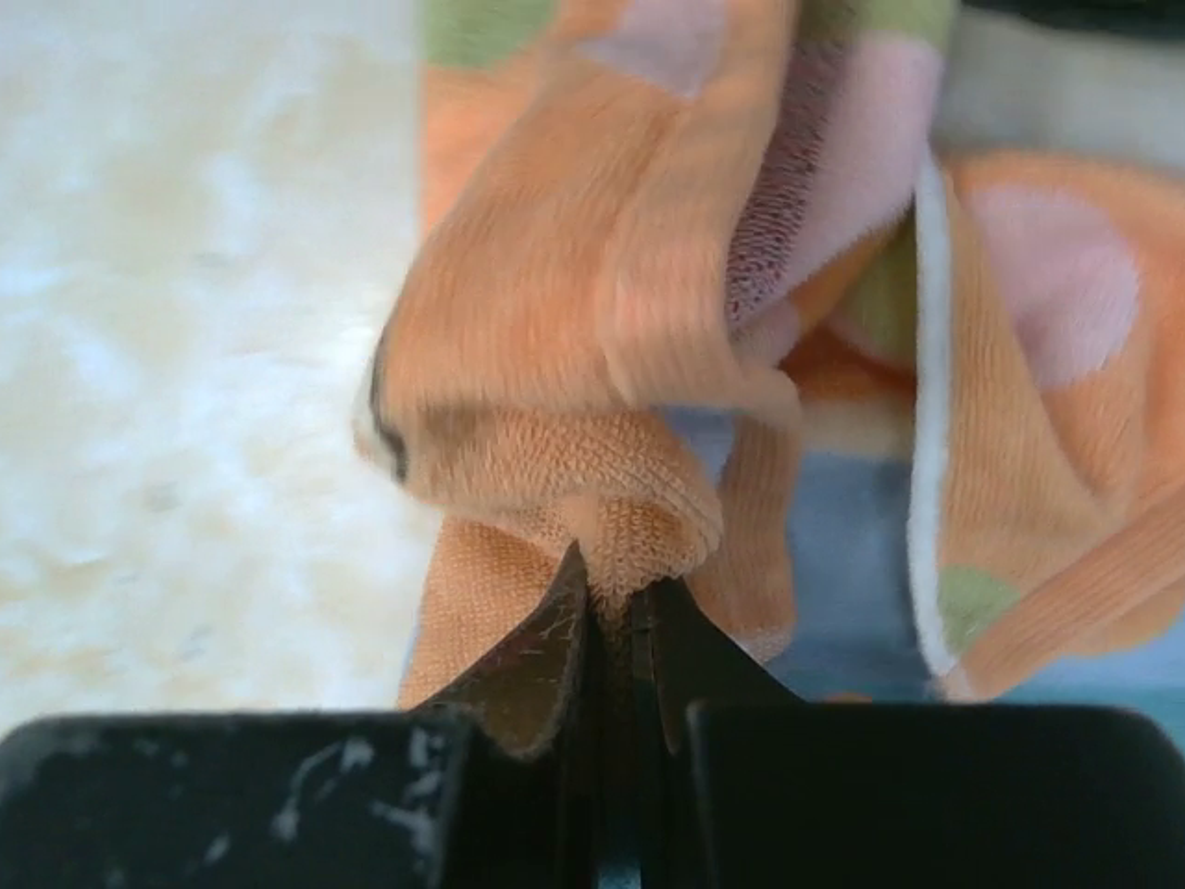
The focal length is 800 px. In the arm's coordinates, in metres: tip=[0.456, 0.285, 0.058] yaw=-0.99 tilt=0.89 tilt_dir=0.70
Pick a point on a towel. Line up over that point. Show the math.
Towel: pixel (1034, 356)
Spot straight below the gripper: (654, 540)
Error right in the picture: about 0.077 m
Error up in the picture: about 0.039 m
Picture right, in the arm's axes = (cos(yaw), sin(yaw)) = (cos(-0.99), sin(-0.99)) = (0.549, -0.836)
Picture up, in the arm's axes = (-sin(yaw), cos(yaw)) = (0.836, 0.549)
Move = error right * picture right + error up * picture up = 0.077 * (0.549, -0.836) + 0.039 * (0.836, 0.549) = (0.075, -0.043) m
New position = tip + move = (0.456, 0.285) + (0.075, -0.043) = (0.531, 0.242) m
Distance to move = sqrt(0.075^2 + (-0.043)^2) = 0.086 m
Lined up to begin with (within 0.02 m)? 0.086 >= 0.02, so no
